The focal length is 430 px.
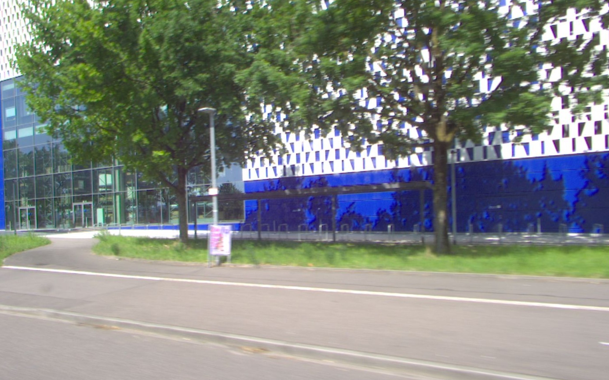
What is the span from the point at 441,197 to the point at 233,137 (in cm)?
816

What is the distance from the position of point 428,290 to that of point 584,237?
20029mm

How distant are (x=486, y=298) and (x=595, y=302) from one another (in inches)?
62.9

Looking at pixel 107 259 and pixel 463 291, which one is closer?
pixel 463 291

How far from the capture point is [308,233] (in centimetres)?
2991

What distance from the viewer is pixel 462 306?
7.14 meters

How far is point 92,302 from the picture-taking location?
25.1 ft

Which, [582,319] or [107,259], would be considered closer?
[582,319]

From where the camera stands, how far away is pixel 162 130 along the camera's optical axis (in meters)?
19.2

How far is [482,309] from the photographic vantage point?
6.88 meters

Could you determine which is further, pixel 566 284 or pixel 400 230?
pixel 400 230

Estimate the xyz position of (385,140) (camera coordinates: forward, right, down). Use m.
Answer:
(15.87, 2.82, -1.65)

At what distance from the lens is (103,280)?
10.3 m

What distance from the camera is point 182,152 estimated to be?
1966 centimetres

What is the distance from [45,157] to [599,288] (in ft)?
211

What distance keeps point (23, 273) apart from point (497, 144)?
24.8 m

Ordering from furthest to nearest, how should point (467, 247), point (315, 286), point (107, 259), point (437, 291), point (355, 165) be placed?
point (355, 165), point (467, 247), point (107, 259), point (315, 286), point (437, 291)

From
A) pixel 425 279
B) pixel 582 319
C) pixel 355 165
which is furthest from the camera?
pixel 355 165

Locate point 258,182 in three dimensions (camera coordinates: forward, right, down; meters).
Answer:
(32.10, -3.49, -0.54)

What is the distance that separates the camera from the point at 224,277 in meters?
10.5

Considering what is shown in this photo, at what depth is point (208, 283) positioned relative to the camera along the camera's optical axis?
9699mm

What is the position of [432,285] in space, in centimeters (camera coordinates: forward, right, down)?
(919, 264, 192)

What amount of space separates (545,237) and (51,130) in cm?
2450
